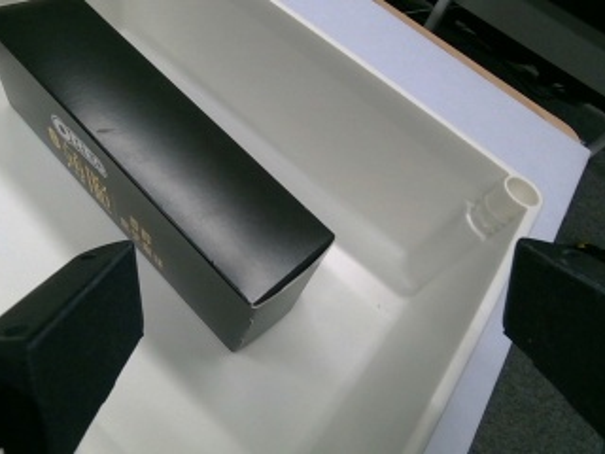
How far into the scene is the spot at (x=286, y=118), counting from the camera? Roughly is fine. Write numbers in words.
twenty-four centimetres
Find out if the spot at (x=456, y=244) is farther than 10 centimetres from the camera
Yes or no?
yes
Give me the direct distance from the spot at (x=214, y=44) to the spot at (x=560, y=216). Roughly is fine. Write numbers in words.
twenty-eight centimetres
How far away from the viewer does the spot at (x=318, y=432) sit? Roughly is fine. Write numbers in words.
eighteen centimetres
